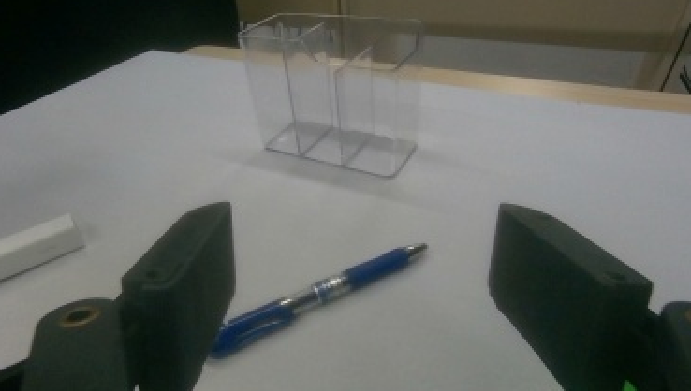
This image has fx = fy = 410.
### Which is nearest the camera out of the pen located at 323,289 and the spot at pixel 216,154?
the pen located at 323,289

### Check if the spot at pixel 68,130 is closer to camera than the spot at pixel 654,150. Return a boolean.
false

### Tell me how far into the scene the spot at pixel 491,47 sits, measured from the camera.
about 223.0 centimeters

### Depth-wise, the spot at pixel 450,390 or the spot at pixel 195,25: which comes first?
the spot at pixel 450,390

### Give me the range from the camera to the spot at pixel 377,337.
about 20.8 centimeters

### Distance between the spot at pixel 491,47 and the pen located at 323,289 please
about 231.8 centimeters

